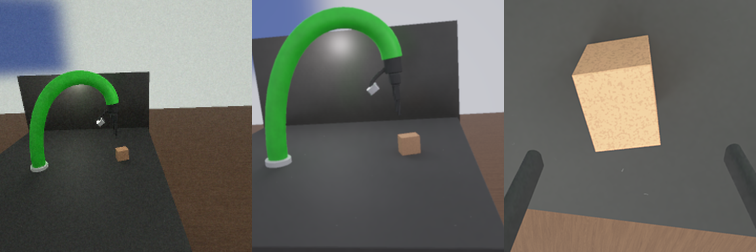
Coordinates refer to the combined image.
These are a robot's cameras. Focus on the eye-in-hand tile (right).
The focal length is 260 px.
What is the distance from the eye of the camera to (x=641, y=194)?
0.334 metres

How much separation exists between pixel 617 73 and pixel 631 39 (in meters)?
0.060

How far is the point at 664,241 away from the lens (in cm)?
188.4

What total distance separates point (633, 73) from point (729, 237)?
1.963 m

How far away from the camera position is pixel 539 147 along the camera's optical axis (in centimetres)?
29.4

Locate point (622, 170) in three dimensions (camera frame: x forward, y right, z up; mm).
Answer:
(311, -10, -52)

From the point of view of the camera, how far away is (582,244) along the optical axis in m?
1.936

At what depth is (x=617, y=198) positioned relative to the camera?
340mm

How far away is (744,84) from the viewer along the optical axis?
24.3 centimetres

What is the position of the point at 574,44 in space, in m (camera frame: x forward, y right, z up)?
(0.226, -0.048, 0.070)

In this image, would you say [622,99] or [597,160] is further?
[597,160]

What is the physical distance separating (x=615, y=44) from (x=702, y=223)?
0.906 feet

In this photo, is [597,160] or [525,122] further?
[597,160]

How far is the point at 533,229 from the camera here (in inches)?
72.58

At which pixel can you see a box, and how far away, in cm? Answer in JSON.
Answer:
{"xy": [618, 94], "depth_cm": 18.0}

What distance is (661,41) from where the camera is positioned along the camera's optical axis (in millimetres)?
223

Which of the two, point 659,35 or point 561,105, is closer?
point 659,35

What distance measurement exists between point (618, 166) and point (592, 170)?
0.106 feet
